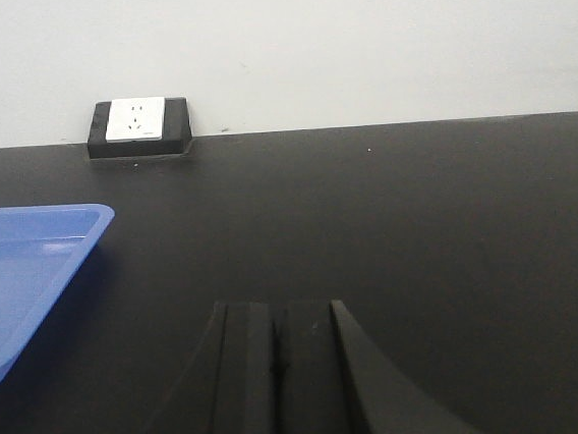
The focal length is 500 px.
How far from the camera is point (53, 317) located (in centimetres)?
41.3

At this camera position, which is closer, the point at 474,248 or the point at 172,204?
the point at 474,248

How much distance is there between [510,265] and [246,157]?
16.28 inches

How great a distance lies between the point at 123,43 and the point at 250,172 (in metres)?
0.321

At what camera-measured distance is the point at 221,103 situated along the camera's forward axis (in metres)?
0.837

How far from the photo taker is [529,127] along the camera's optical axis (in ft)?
2.552

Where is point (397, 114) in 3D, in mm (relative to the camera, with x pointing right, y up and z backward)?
(183, 173, -850)

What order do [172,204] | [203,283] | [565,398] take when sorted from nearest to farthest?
[565,398] < [203,283] < [172,204]

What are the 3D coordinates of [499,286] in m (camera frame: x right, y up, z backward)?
(0.170, -0.056, -0.415)

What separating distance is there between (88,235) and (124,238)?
0.058m

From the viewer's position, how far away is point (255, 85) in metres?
0.825

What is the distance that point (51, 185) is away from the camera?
2.254 ft

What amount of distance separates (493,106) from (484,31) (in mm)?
124

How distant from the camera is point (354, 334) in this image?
0.101 metres

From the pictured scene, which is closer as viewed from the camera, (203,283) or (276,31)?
(203,283)

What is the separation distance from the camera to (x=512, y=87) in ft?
2.741

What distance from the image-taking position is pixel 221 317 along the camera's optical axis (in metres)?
0.107

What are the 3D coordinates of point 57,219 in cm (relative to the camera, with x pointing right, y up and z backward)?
(-24.6, -0.3, -53.1)

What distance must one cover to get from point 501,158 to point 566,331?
35.2 centimetres

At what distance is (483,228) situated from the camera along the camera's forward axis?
19.84 inches

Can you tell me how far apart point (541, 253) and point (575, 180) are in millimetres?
186

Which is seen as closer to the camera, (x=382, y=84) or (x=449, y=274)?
(x=449, y=274)

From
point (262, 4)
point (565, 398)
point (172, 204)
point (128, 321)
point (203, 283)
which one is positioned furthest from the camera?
point (262, 4)
